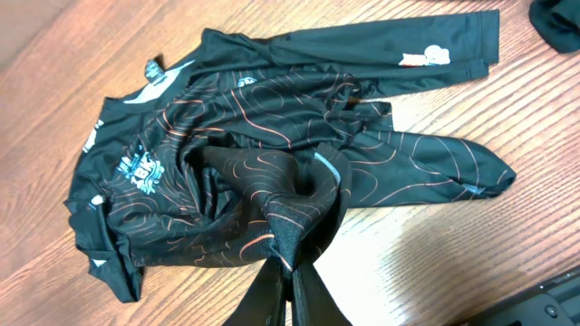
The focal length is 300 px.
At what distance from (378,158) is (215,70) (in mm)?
253

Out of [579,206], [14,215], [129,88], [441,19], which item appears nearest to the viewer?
[579,206]

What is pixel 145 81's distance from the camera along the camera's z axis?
47.1cm

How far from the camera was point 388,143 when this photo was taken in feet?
1.103

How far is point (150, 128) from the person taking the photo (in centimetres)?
44.1

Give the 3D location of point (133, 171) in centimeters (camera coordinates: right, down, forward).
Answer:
(-23.5, 1.5, 44.8)

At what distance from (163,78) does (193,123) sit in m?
0.102

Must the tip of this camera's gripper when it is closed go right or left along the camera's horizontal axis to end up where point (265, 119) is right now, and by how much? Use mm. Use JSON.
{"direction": "left", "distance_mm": 29}

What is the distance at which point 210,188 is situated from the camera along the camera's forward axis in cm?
40.0

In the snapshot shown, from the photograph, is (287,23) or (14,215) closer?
(287,23)

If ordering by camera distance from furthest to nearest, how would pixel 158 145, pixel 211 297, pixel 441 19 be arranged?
1. pixel 158 145
2. pixel 211 297
3. pixel 441 19

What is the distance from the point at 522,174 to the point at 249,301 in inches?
13.90

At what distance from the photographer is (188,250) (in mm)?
390

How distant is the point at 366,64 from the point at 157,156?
0.326 metres

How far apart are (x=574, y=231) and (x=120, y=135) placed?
1.945 ft

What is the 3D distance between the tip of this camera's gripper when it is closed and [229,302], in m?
0.343

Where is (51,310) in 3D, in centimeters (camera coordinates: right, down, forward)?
(-39.3, 24.7, 48.5)

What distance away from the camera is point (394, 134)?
0.337 meters

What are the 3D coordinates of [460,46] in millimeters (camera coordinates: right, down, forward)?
(195, -130, 328)

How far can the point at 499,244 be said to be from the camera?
306 millimetres

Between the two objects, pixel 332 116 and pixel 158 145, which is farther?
pixel 158 145

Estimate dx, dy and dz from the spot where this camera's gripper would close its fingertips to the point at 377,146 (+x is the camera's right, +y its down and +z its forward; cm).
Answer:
(10.4, -5.3, 24.3)

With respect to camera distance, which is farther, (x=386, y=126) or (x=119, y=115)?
(x=119, y=115)

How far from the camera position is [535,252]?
0.297 metres

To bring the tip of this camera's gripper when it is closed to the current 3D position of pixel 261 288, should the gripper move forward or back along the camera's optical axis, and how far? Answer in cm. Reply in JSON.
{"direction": "back", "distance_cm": 2.7}

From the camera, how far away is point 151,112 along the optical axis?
18.02 inches

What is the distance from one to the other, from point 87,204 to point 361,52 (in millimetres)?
459
